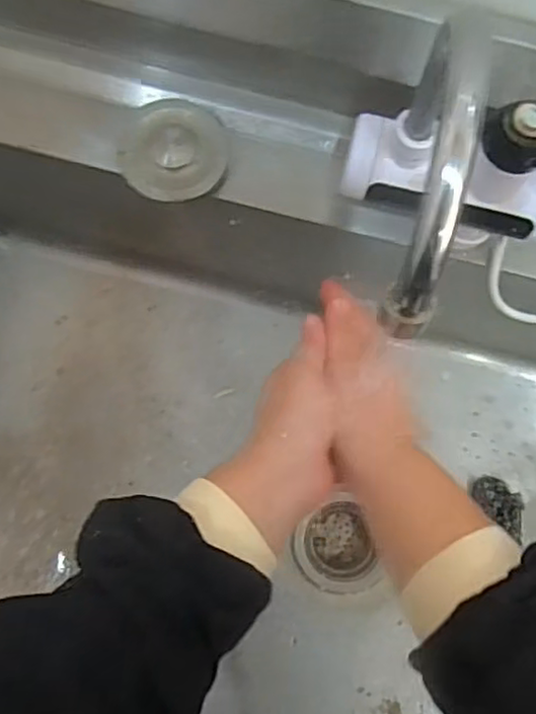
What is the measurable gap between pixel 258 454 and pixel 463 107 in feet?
0.675

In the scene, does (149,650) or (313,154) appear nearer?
(149,650)

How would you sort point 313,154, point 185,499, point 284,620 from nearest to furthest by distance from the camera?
point 185,499 → point 313,154 → point 284,620

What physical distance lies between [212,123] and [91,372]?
354mm

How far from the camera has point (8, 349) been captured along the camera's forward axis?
0.792 metres

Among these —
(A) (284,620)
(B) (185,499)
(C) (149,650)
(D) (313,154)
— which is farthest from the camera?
(A) (284,620)

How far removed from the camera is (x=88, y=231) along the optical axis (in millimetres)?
746

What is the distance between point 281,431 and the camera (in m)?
0.380

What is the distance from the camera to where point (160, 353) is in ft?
2.550

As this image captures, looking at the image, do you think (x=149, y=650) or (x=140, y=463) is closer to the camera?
(x=149, y=650)

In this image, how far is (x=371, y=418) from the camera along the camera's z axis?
38.4cm

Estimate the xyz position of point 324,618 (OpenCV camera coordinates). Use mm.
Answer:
(63, 289, 740)

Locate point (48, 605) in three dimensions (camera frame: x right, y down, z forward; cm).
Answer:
(-10.5, 11.9, 32.7)

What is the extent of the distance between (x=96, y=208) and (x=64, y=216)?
0.046 meters

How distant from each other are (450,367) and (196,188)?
1.355ft

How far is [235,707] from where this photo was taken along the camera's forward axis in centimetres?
71.2

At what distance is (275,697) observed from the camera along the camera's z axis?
71.8 centimetres

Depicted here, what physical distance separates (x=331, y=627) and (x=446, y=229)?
57.8 cm

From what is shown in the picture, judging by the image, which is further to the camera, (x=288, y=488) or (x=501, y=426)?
(x=501, y=426)

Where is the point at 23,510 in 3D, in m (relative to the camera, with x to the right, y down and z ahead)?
(-0.260, 0.165, 0.731)

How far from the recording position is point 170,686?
32.2 centimetres

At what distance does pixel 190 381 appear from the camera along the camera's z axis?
0.769 m

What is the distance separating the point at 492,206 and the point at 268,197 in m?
0.182
